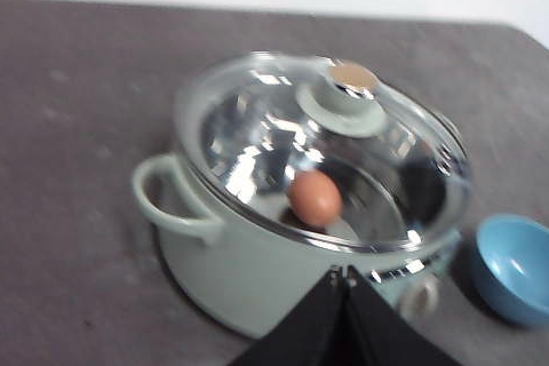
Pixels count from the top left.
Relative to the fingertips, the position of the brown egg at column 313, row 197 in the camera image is higher.
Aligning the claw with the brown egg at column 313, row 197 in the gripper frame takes 24 mm left and 96 mm down.
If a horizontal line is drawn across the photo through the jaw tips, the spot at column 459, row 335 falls below it.
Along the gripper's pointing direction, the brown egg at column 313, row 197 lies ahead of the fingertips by 287 mm.
